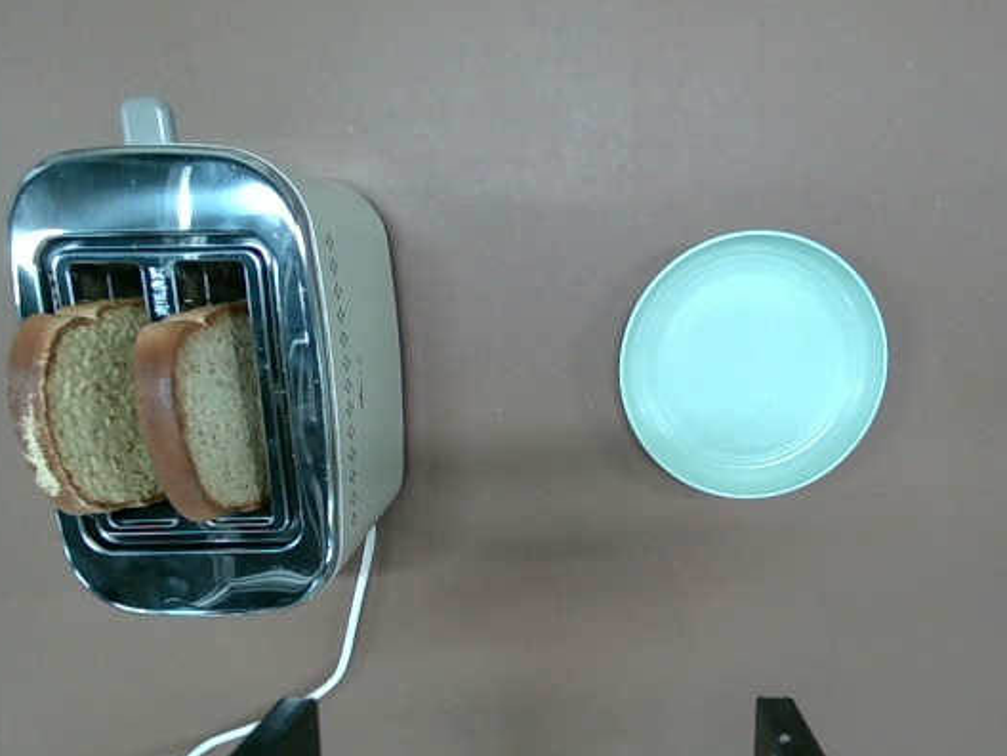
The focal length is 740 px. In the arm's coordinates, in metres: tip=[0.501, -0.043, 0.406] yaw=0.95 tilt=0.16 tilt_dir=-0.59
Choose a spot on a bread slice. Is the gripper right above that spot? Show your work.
Bread slice: pixel (71, 356)
Where the gripper would land: (571, 379)
Offset right in the picture ≈ -0.231 m
Offset up in the picture ≈ 0.055 m
Picture right, in the arm's axes = (cos(yaw), sin(yaw)) = (cos(0.95), sin(0.95)) = (0.582, 0.813)
Picture up, in the arm's axes = (-sin(yaw), cos(yaw)) = (-0.813, 0.582)
Move = offset right × picture right + offset up × picture up = -0.231 × (0.582, 0.813) + 0.055 × (-0.813, 0.582) = (-0.179, -0.156) m
Target = tip + move = (0.501, -0.043) + (-0.179, -0.156) = (0.322, -0.199) m
Distance to move = √((-0.179)² + (-0.156)²) = 0.237 m
Lined up (within 0.02 m)? 0.237 ≥ 0.02, so no
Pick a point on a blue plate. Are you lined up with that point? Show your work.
Blue plate: pixel (754, 356)
Where the gripper would land: (571, 379)
Offset right in the picture ≈ 0.140 m
Offset up in the picture ≈ 0.016 m
Picture right, in the arm's axes = (cos(yaw), sin(yaw)) = (cos(0.95), sin(0.95)) = (0.582, 0.813)
Picture up, in the arm's axes = (-sin(yaw), cos(yaw)) = (-0.813, 0.582)
Move = offset right × picture right + offset up × picture up = 0.140 × (0.582, 0.813) + 0.016 × (-0.813, 0.582) = (0.068, 0.123) m
Target = tip + move = (0.501, -0.043) + (0.068, 0.123) = (0.569, 0.080) m
Distance to move = √(0.068² + 0.123²) = 0.141 m
Lined up (within 0.02 m)? 0.141 ≥ 0.02, so no
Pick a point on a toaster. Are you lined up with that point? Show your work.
Toaster: pixel (164, 222)
Where the gripper would land: (571, 379)
Offset right in the picture ≈ -0.194 m
Offset up in the picture ≈ 0.115 m
Picture right, in the arm's axes = (cos(yaw), sin(yaw)) = (cos(0.95), sin(0.95)) = (0.582, 0.813)
Picture up, in the arm's axes = (-sin(yaw), cos(yaw)) = (-0.813, 0.582)
Move = offset right × picture right + offset up × picture up = -0.194 × (0.582, 0.813) + 0.115 × (-0.813, 0.582) = (-0.206, -0.091) m
Target = tip + move = (0.501, -0.043) + (-0.206, -0.091) = (0.295, -0.134) m
Distance to move = √((-0.206)² + (-0.091)²) = 0.225 m
Lined up (within 0.02 m)? 0.225 ≥ 0.02, so no
